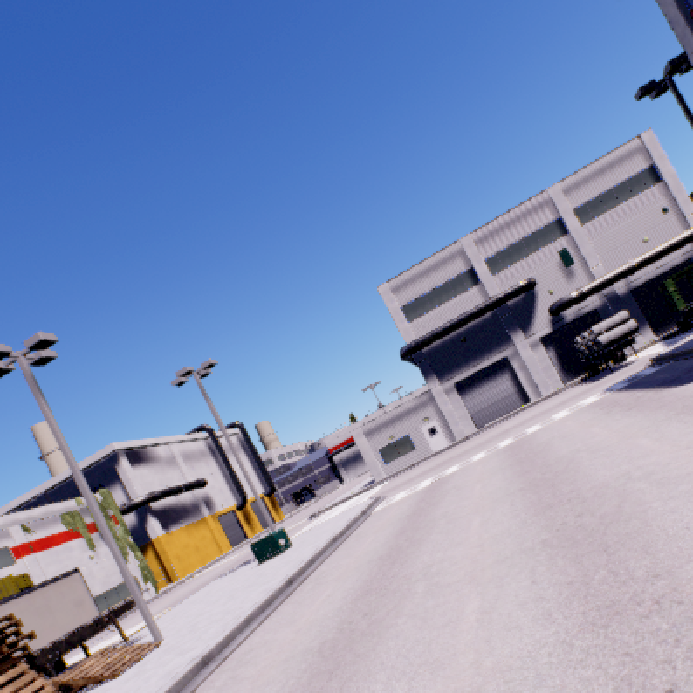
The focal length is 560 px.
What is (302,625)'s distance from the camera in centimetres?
1006

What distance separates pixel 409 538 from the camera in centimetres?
1344

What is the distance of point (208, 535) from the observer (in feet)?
215

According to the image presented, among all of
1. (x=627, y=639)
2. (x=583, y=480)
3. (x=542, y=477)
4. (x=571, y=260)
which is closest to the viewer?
(x=627, y=639)

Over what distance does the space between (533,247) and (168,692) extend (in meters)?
44.5

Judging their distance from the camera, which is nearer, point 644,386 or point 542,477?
point 542,477

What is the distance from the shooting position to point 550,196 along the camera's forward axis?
46898mm

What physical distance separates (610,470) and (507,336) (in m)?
38.1

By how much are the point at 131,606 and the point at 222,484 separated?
2088 inches

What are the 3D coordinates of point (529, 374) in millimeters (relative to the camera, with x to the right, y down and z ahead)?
(15435, 2551, 45949)

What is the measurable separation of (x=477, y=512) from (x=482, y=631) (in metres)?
6.90

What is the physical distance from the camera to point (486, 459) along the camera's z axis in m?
22.3

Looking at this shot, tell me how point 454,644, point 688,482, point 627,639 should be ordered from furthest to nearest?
point 688,482 → point 454,644 → point 627,639

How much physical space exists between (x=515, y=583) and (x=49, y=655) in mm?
19205

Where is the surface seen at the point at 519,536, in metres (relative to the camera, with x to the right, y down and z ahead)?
(2.80, 3.09, 8.50)

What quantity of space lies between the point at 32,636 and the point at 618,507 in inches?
572

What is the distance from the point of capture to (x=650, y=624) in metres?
4.06

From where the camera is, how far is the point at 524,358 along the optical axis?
45988mm

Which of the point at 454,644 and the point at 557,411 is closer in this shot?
the point at 454,644

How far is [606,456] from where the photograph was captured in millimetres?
11109

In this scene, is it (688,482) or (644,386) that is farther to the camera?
(644,386)

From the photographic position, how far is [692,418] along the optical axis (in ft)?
34.7

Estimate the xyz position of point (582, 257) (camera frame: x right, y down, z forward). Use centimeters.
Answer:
(1938, -699, 4595)
